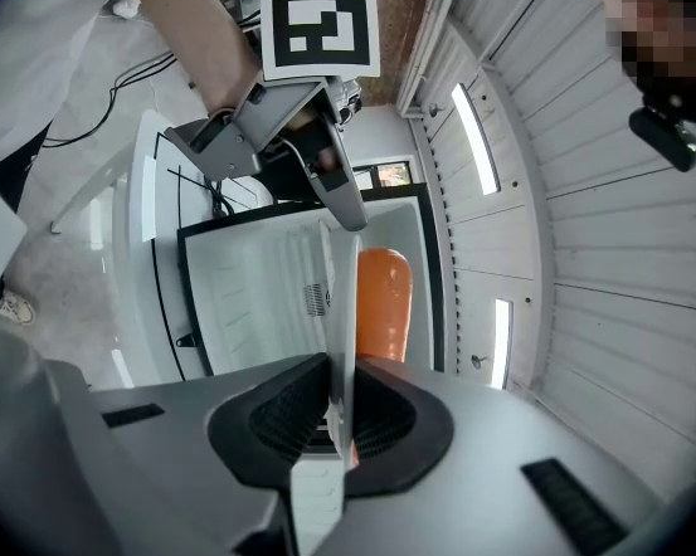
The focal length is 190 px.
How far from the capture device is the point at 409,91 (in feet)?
6.910

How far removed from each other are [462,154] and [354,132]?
197.3 cm

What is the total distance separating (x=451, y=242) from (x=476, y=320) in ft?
4.344

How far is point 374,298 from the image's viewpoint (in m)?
0.116

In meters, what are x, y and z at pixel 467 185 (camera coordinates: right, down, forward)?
(1.653, -1.224, 2.195)

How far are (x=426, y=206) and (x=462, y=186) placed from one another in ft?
9.094

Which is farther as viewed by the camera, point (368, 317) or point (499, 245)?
point (499, 245)

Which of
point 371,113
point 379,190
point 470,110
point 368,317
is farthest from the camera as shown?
point 371,113

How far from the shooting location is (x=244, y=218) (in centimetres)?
28.0

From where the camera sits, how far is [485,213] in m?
2.005

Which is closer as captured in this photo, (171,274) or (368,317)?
(368,317)

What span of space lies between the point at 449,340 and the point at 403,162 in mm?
3419

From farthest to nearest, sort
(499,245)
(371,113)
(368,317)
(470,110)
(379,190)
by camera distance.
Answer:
(371,113) → (499,245) → (470,110) → (379,190) → (368,317)

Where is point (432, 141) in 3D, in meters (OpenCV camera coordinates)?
(1.509, -2.332, 2.690)

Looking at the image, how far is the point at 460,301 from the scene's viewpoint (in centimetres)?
302.9

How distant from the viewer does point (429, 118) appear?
249.5cm

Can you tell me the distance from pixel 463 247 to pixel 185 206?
10.456 feet

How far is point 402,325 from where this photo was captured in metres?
0.121

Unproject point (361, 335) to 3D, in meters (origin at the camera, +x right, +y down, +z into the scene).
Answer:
(0.009, 0.035, 0.115)

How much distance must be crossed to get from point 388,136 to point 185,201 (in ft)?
12.256

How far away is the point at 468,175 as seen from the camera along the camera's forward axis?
210.2 cm

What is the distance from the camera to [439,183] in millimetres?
2902

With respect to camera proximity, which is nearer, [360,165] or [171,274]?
[171,274]
